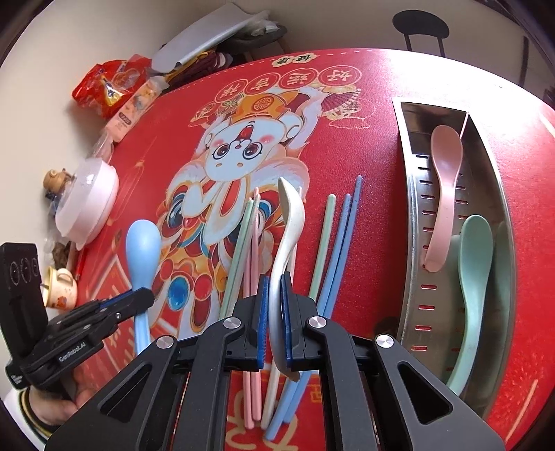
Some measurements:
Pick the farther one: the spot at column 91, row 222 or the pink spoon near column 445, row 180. spot at column 91, row 222
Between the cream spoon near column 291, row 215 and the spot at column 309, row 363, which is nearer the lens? spot at column 309, row 363
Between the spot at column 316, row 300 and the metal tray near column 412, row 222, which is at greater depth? spot at column 316, row 300
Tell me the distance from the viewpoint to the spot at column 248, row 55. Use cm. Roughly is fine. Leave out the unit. 77
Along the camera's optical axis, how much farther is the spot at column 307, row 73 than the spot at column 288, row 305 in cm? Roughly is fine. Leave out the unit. 21
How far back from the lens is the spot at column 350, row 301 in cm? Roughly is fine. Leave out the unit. 15
